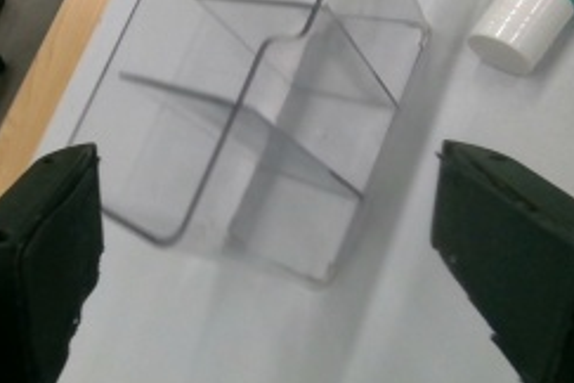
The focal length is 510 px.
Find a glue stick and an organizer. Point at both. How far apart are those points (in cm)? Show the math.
Glue stick: at (532, 8), depth ≈ 17.9 cm
Organizer: at (244, 105), depth ≈ 13.8 cm
Offset in the image plane ≈ 11.0 cm
Depth offset = 17.9 − 13.8 = 4.1 cm
Straight-line distance = √(offset in the image plane² + depth offset²) = √(11.0² + 4.1²) = 11.7 cm
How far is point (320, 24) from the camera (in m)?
0.15
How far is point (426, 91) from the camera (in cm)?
21.6
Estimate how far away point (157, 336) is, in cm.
24.9
